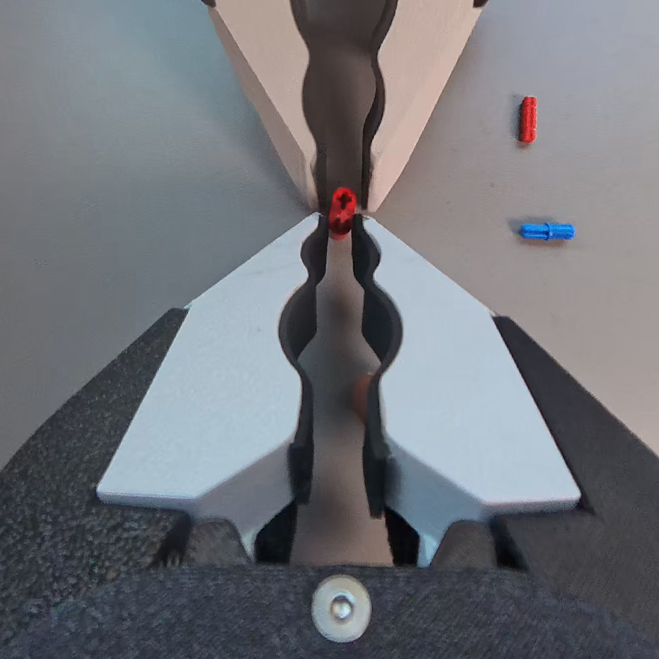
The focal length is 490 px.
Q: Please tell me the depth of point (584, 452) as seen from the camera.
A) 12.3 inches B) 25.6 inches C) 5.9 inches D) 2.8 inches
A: D
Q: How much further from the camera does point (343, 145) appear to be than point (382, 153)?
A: 1.1 inches
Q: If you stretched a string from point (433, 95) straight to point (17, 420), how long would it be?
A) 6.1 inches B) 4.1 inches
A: A
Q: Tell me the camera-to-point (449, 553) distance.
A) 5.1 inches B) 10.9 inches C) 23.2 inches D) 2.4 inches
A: D
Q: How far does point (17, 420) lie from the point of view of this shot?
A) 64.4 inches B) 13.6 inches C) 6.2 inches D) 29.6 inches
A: C
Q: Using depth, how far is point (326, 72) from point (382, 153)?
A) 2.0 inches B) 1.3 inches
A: A
